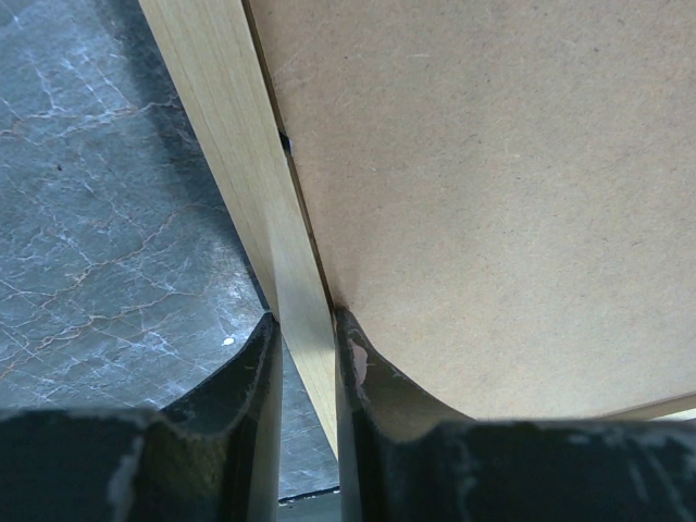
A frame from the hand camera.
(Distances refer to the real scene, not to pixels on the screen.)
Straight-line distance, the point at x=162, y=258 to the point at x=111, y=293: 0.020 m.
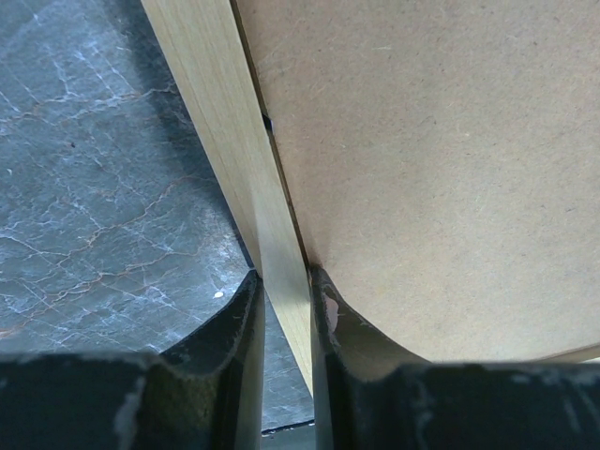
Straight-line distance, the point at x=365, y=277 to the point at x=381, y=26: 0.093 m.
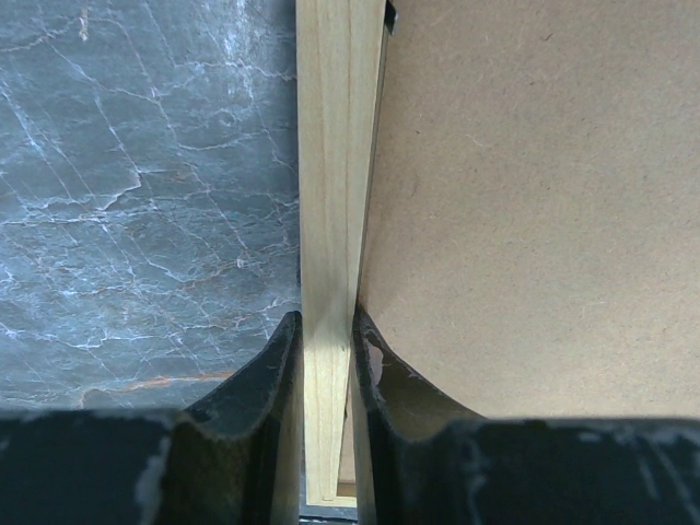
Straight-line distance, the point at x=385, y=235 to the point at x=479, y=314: 0.043 m.
